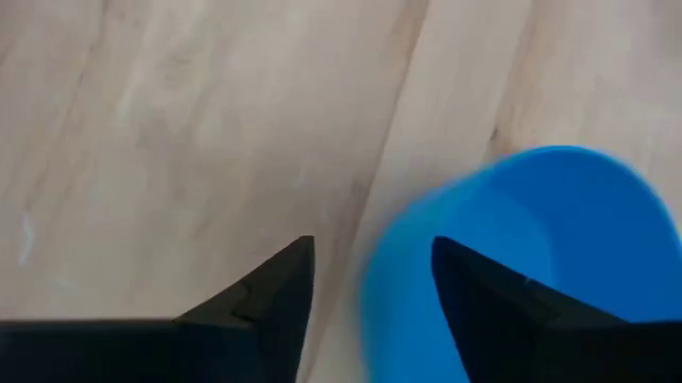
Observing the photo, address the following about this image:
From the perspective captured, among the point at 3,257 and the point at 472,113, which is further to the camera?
the point at 472,113

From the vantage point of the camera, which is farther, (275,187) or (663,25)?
(663,25)

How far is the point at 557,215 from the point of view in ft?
0.479

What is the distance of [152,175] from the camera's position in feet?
0.405

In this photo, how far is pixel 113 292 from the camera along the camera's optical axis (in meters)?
0.120

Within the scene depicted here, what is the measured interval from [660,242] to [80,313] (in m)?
0.211

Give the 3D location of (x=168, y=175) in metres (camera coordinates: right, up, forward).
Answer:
(-0.064, 0.007, 0.125)

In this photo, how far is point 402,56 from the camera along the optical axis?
0.153 m

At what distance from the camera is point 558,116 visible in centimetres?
18.2

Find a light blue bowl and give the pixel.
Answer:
(512,265)

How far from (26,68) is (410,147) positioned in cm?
14.2

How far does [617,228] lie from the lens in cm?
13.5

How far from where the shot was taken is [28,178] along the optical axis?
11.2 centimetres

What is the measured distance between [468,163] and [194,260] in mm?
127

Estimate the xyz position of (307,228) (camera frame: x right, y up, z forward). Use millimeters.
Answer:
(-15, -14, 141)

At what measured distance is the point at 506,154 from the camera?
0.172 metres

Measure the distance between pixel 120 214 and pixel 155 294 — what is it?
0.102ft
